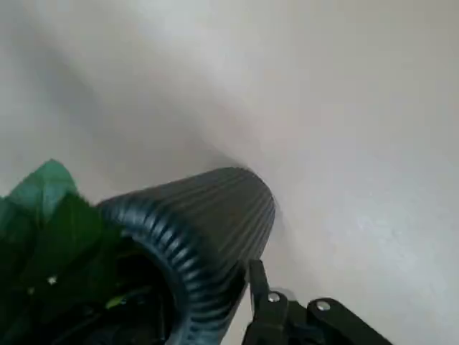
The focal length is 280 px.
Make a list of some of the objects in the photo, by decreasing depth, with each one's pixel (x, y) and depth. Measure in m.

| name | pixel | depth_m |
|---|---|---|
| black ribbed vase | [202, 231] | 0.124 |
| green leafy plant | [58, 253] | 0.101 |

